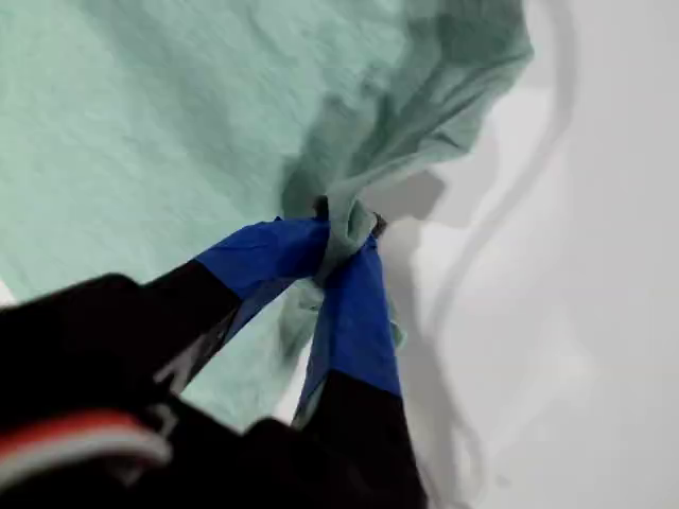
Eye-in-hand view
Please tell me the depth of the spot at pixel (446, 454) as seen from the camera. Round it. roughly 28 cm
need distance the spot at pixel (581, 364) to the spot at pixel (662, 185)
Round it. roughly 9 cm
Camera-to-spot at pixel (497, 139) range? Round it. roughly 23 cm
